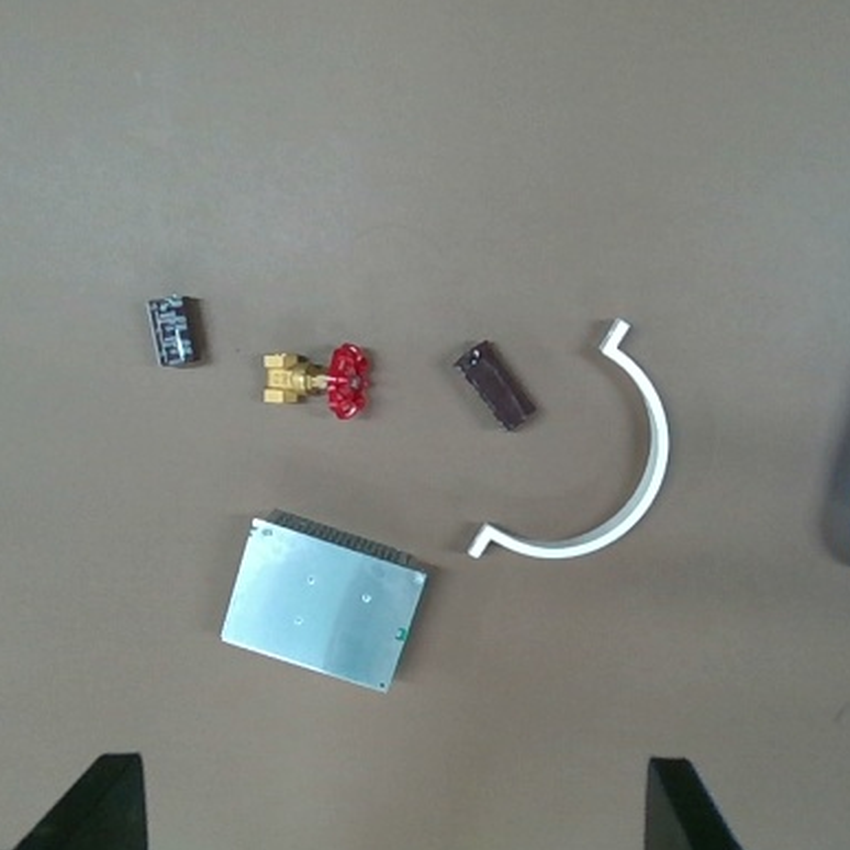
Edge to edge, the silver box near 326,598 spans 12.9 cm.
